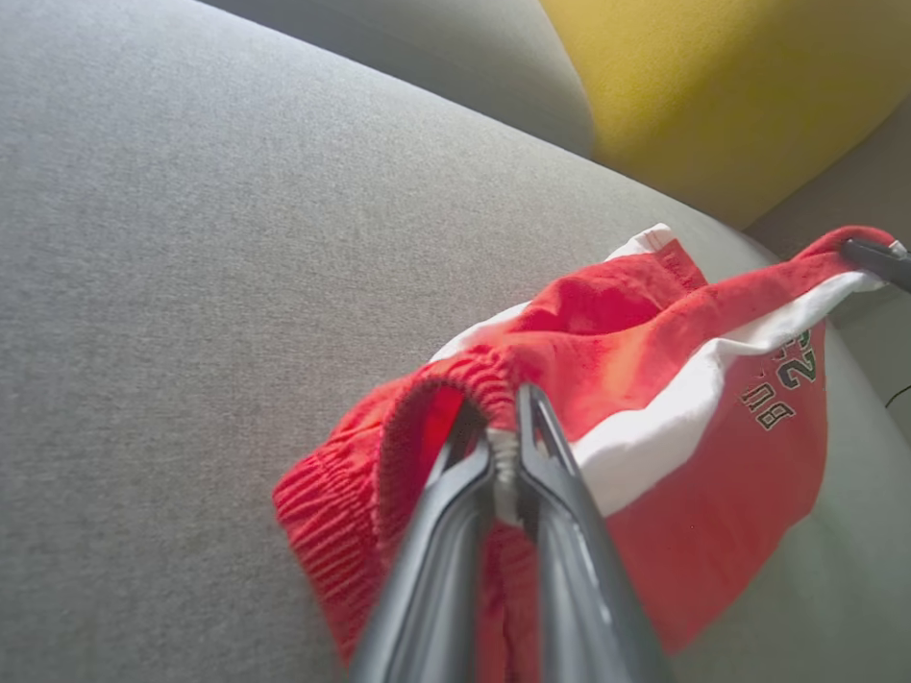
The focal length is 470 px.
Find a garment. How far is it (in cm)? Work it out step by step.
Position in the image: (671, 359)
Endpoints: (534, 298), (712, 619)
Apparent size = √((712 - 534)² + (619 - 298)²) = 367 px
Real size ≈ 14.2 cm
Distance from the camera = focal length × real size / apparent size = 470 × 14.2 / 367 = 18.2 cm
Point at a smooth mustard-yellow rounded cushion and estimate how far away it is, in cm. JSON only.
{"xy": [744, 81], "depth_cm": 52.3}
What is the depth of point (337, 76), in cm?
27.4
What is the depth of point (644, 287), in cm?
23.3
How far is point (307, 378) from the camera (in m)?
0.16
